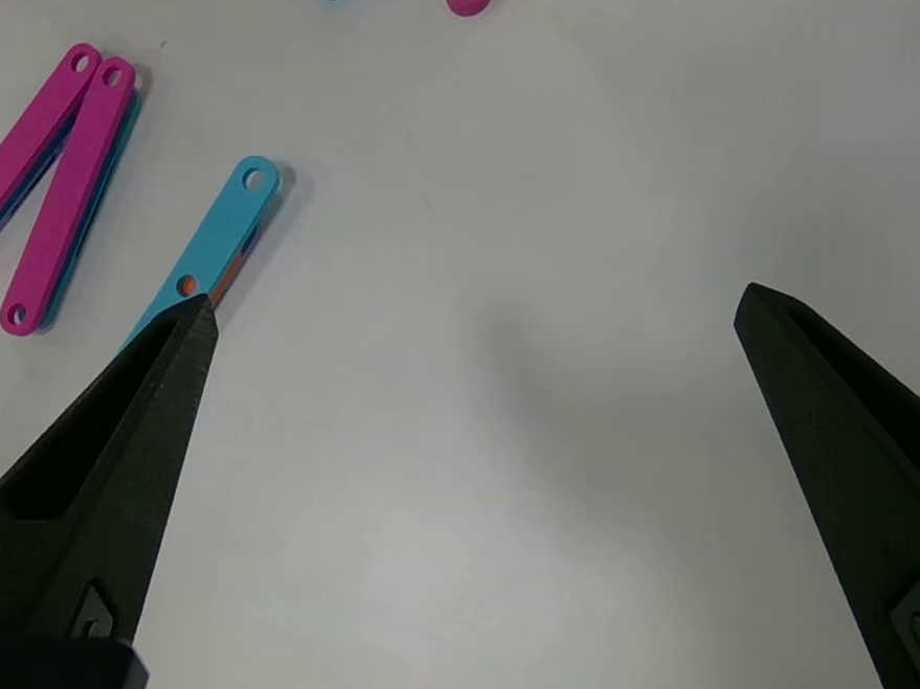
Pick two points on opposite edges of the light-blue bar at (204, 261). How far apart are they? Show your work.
Actual size ≈ 2.2 cm
Endpoints: (185, 249), (233, 280)
Size in the image = sqrt((233 - 185)^2 + (280 - 249)^2) = 57 px
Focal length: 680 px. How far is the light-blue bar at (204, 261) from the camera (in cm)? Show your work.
Depth = focal length * actual size / size in the image = 680 * 2.2 / 57 = 26.2 cm
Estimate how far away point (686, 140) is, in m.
0.242
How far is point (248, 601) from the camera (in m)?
0.252
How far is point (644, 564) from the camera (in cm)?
22.0
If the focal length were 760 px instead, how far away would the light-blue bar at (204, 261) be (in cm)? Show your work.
Depth = focal length * actual size / size in the image = 760 * 2.2 / 57 = 29.3 cm
